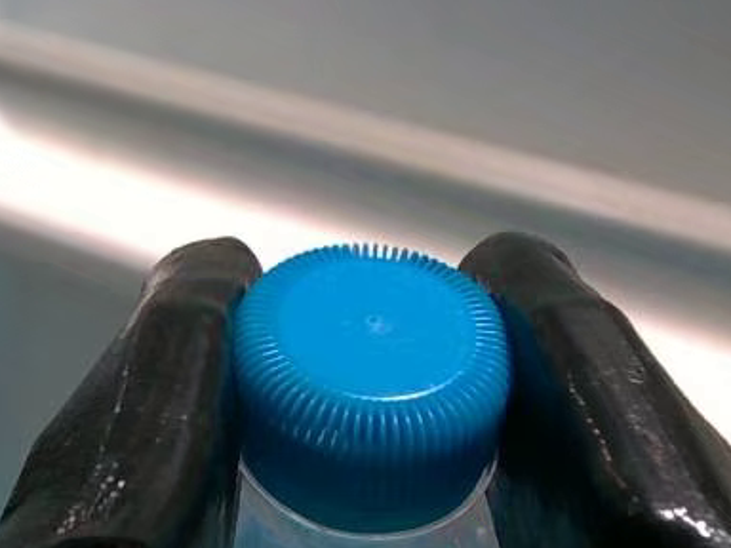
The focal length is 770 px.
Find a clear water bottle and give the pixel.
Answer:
(370, 385)

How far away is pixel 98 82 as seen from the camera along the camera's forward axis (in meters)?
0.20

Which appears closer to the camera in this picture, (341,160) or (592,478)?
(592,478)

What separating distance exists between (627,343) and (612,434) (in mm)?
11

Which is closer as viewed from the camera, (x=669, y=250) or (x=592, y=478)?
(x=592, y=478)

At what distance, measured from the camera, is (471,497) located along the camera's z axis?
8.0 cm

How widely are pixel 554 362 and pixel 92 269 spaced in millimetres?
157

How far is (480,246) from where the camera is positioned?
96 millimetres

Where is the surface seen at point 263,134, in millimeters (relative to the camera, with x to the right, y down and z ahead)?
(-25, -35, 188)

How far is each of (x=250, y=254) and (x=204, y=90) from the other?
0.13 metres

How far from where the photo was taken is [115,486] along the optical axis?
0.06 meters

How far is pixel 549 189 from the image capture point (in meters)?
0.18

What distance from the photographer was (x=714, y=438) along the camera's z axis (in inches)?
2.63

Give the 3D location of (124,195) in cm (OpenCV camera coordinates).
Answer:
(-6.5, -2.1, 20.2)

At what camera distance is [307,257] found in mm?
86

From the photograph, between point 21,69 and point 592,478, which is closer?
point 592,478

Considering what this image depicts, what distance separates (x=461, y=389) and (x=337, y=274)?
0.02 m

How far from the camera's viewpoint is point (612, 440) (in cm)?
6.4
